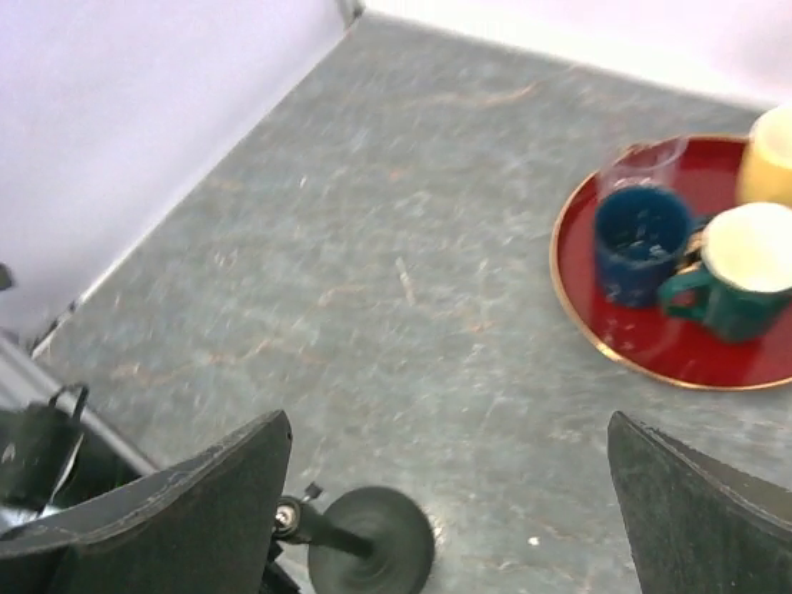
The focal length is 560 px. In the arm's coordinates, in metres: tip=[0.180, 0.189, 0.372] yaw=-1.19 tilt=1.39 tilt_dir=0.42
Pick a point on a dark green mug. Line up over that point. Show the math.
Dark green mug: at (764, 249)
Where the gripper would land: (545, 584)
Error right in the image ≈ 0.194 m
Error up in the image ≈ 0.218 m
Image right, in the arm's axes = (cos(yaw), sin(yaw)) = (cos(-1.19), sin(-1.19)) = (0.372, -0.928)
Image up, in the arm's axes = (-sin(yaw), cos(yaw)) = (0.928, 0.372)
Move = error right × image right + error up × image up = 0.194 × (0.372, -0.928) + 0.218 × (0.928, 0.372) = (0.274, -0.099) m
New position = tip + move = (0.180, 0.189) + (0.274, -0.099) = (0.454, 0.090) m
Length of the move = √(0.274² + (-0.099)²) = 0.291 m
Lined up already (within 0.02 m)? 0.291 ≥ 0.02, so no
